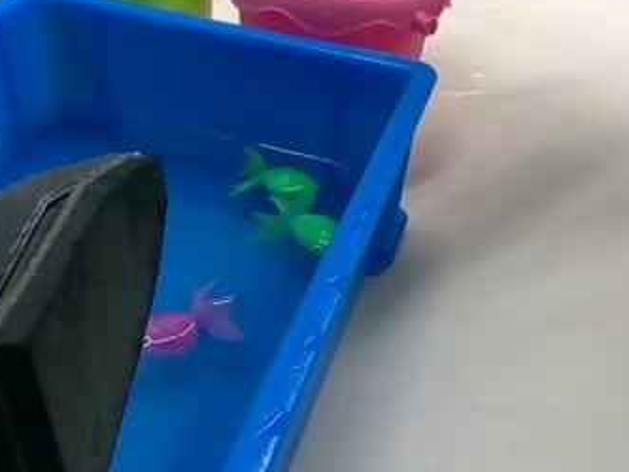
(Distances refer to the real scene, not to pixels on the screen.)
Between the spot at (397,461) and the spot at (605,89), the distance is 32.7 cm.
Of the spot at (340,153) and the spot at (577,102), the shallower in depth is the spot at (340,153).
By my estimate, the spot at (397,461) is 25.3 cm from the camera.
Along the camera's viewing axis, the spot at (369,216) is 22.9 cm out.
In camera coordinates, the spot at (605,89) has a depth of 47.6 cm.
